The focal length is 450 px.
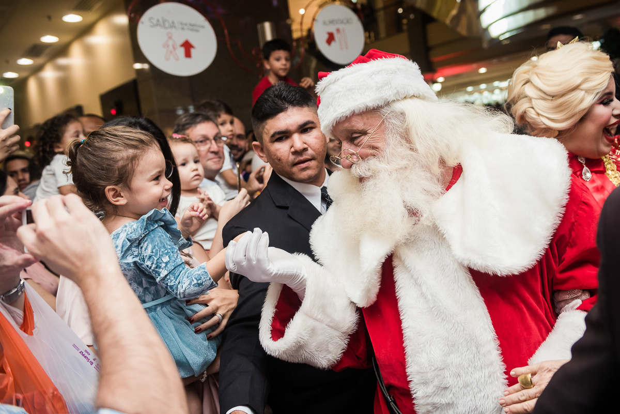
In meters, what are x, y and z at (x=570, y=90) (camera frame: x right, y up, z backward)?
(1.01, 0.45, -1.73)

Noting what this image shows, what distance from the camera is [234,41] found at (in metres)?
5.73

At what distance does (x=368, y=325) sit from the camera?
1551 mm

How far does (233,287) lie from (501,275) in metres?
1.34

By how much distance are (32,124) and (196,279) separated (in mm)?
5838

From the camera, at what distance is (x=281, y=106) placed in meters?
2.31

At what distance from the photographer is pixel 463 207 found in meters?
1.41

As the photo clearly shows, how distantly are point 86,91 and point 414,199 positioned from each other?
653cm

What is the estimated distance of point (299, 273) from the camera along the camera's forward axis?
1504mm

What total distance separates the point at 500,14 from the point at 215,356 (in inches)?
315

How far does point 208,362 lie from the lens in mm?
1782

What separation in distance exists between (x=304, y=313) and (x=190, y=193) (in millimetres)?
1729

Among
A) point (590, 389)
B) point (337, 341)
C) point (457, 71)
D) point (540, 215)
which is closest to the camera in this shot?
point (590, 389)

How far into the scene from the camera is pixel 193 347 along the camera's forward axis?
173cm

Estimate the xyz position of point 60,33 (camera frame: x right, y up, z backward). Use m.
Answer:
(-3.38, 2.35, -6.04)

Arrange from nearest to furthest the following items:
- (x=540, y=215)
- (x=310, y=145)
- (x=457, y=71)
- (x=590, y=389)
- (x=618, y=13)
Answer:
1. (x=590, y=389)
2. (x=540, y=215)
3. (x=310, y=145)
4. (x=618, y=13)
5. (x=457, y=71)

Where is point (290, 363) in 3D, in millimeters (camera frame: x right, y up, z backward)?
(-84, -676, -1933)

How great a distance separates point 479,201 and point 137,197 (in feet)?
4.01

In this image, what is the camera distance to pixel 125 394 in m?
0.76

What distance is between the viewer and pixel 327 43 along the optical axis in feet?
17.9

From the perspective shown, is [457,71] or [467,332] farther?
[457,71]

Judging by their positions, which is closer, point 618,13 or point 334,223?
point 334,223

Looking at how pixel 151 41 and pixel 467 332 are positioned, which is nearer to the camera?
pixel 467 332
